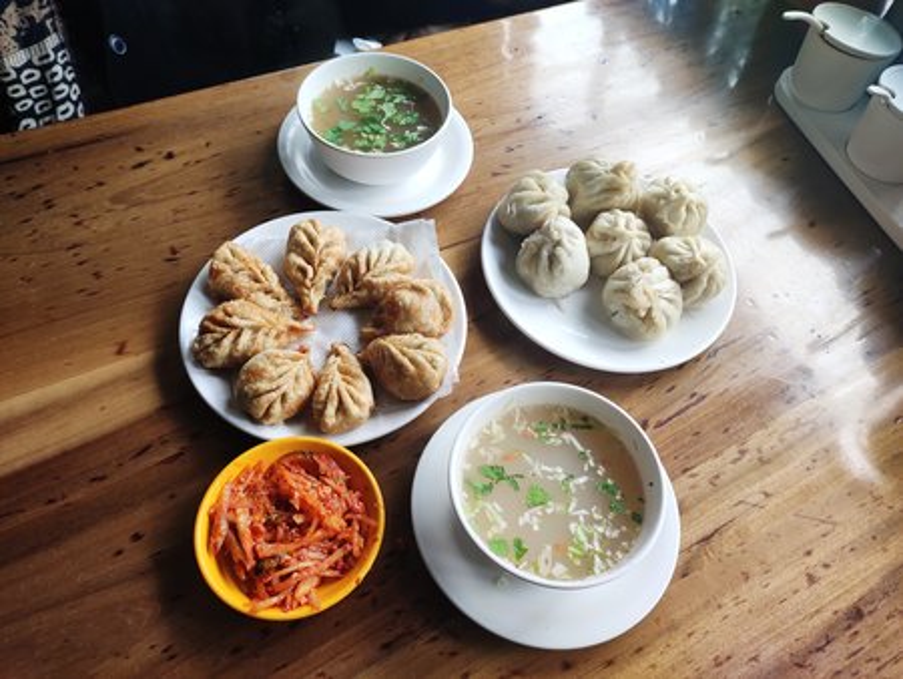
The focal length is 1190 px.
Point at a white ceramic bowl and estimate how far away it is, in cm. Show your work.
Position in the image: (592, 410)
Endpoints: (474, 412), (661, 525)
Apparent size = √((661 - 474)² + (525 - 412)²) = 218 px
Physical size ≈ 14.1 cm
Distance from the camera = focal length × physical size / apparent size = 1190 × 14.1 / 218 = 77.0 cm
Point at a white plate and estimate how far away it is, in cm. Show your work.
Position in the image: (324, 332)
Endpoints: (181, 350), (464, 310)
Apparent size = √((464 - 181)² + (350 - 310)²) = 286 px
Physical size ≈ 20.9 cm
Distance from the camera = focal length × physical size / apparent size = 1190 × 20.9 / 286 = 87.0 cm
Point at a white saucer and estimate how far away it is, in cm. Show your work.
Position in the image: (518, 595)
Endpoints: (412, 517), (641, 619)
Apparent size = √((641 - 412)² + (619 - 517)²) = 251 px
Physical size ≈ 15.9 cm
Distance from the camera = focal length × physical size / apparent size = 1190 × 15.9 / 251 = 75.4 cm
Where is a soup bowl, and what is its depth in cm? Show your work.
Position in the image: (530, 501)
Endpoints: (464, 424), (653, 543)
Apparent size = √((653 - 464)² + (543 - 424)²) = 223 px
Physical size ≈ 14.4 cm
Distance from the camera = focal length × physical size / apparent size = 1190 × 14.4 / 223 = 76.8 cm
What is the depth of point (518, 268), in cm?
90.7
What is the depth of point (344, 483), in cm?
77.1
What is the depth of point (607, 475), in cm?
77.2
